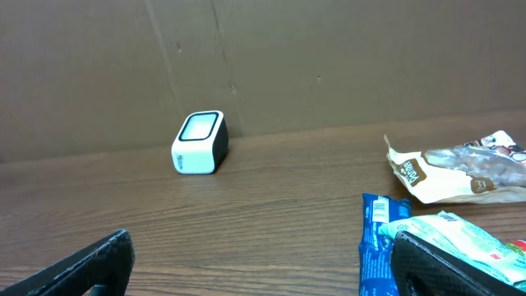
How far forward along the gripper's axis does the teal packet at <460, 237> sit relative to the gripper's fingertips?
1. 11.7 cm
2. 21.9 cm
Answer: 1
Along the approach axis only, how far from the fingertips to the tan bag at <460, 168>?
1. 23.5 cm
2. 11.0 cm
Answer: 1
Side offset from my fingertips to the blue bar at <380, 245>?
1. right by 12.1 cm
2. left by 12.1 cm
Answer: 1
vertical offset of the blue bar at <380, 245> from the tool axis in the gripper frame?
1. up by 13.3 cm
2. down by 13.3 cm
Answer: 2
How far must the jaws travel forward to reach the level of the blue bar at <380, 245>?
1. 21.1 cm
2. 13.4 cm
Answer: 2
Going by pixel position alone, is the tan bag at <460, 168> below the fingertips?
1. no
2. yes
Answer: 1
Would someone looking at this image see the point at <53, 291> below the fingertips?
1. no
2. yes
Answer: 2
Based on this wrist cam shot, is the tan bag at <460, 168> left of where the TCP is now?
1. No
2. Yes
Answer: 1
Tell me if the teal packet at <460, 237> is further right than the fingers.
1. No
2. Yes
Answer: 2
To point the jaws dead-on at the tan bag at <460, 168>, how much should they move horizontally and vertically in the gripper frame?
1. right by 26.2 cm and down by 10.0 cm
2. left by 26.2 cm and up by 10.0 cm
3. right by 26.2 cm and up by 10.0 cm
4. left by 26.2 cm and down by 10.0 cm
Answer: 1
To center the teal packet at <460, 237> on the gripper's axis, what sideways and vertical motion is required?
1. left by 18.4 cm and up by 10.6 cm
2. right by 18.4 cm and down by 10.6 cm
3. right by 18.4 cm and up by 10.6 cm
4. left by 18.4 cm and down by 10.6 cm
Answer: 2
